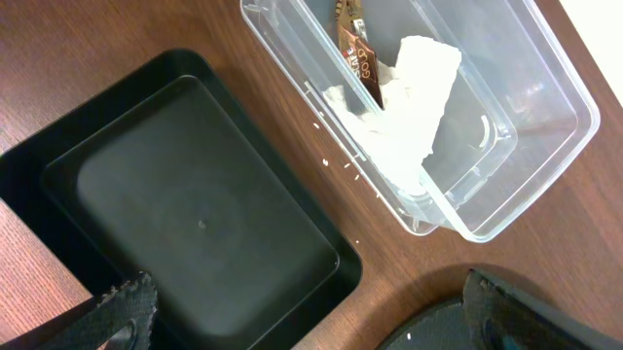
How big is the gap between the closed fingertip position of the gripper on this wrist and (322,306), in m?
0.23

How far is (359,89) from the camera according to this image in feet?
0.83

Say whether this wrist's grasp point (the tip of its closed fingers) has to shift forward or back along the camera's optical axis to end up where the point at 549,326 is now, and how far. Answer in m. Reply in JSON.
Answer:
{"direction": "back", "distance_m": 0.033}

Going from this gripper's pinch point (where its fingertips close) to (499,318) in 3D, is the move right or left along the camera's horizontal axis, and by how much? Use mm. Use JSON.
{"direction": "right", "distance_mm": 47}

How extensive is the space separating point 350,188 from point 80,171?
0.26 m

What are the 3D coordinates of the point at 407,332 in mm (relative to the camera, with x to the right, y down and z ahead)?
(104, 171, 345)

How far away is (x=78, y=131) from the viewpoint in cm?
27.3

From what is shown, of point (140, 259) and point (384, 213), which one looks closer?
point (140, 259)

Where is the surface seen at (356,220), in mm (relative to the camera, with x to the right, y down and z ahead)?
(48, 48, 343)

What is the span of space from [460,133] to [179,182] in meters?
0.32

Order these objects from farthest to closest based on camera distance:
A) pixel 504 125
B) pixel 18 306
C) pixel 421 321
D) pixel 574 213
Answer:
pixel 574 213 > pixel 504 125 > pixel 421 321 > pixel 18 306

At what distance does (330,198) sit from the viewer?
0.34m

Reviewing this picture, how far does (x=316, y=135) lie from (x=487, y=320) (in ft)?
0.89

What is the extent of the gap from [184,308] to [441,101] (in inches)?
13.29

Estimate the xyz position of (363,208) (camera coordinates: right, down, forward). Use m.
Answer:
(0.056, 0.035, 0.345)

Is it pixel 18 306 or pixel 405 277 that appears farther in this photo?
pixel 405 277

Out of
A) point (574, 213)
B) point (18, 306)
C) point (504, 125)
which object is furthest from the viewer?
point (574, 213)

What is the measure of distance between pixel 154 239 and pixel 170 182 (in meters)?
0.06

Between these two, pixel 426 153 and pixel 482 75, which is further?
pixel 482 75

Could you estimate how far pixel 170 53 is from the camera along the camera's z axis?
0.27 m

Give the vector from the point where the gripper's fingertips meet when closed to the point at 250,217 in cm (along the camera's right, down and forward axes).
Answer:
(-6.1, 0.8, 22.2)

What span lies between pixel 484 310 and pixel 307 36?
0.25 metres

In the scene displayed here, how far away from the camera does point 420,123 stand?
1.080 ft

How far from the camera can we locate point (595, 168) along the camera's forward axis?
42.5 cm

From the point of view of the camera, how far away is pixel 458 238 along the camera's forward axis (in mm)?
372

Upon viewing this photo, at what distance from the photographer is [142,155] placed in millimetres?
297

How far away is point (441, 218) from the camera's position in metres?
0.29
